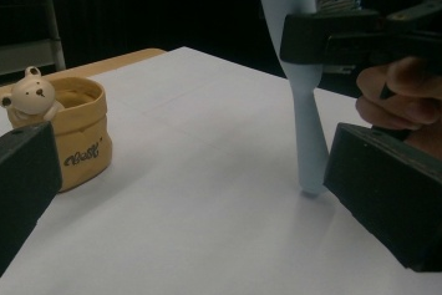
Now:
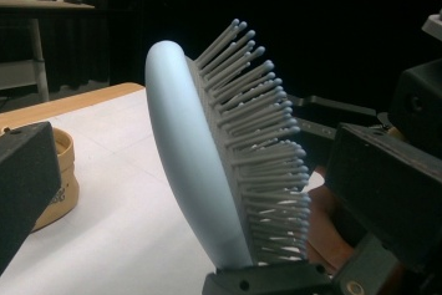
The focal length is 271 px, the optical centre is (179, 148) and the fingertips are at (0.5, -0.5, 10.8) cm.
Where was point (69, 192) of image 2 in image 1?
[102, 147]
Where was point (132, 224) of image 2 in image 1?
[173, 183]
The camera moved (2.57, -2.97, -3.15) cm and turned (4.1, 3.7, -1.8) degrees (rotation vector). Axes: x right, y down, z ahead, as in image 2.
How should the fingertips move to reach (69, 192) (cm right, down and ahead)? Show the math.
In image 1: (102, 147)
Lens distortion: small
With the camera's turn undone = (102, 147) rotated by (-4.1, -3.7, 1.8) degrees = (82, 164)
Disparity in y = 164 − 192 = -28 px
Pixels from centre = 164 − 148 = 16 px
Depth = (focal length × move down − pixels from centre × move ahead) ÷ disparity = (271 × (-2.97) − 16 × (-3.15)) ÷ (-28) = (-804.87 − (-50.4)) ÷ (-28) = -754.47 ÷ (-28) = 26.9 cm
Right of the camera = (x − centre x) × depth ÷ focal length = (69 − 179) × 26.9 ÷ 271 = -10.9 cm
Down from the camera = (y − centre y) × depth ÷ focal length = (192 − 148) × 26.9 ÷ 271 = 4.4 cm
Offset = (right, down, depth) − fingertips = (-10.9, 4.4, 26.9) − (0.5, -0.5, 10.8) = (-11.4, 4.9, 16.1) cm
Between the fingers? no
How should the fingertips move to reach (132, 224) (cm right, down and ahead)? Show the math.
In image 1: (173, 183)
Lens distortion: small
With the camera's turn undone = (173, 183) rotated by (-4.1, -3.7, 1.8) degrees = (154, 203)
Disparity in x = 154 − 132 = 22 px
Pixels from centre = 154 − 179 = -25 px
Depth = (focal length × move right − pixels from centre × move ahead) ÷ disparity = (271 × 2.57 − (-25) × (-3.15)) ÷ 22 = (696.47 − 78.75) ÷ 22 = 617.72 ÷ 22 = 28.1 cm
Right of the camera = (x − centre x) × depth ÷ focal length = (132 − 179) × 28.1 ÷ 271 = -4.9 cm
Down from the camera = (y − centre y) × depth ÷ focal length = (224 − 148) × 28.1 ÷ 271 = 7.9 cm
Offset = (right, down, depth) − fingertips = (-4.9, 7.9, 28.1) − (0.5, -0.5, 10.8) = (-5.4, 8.4, 17.3) cm
Between the fingers? no
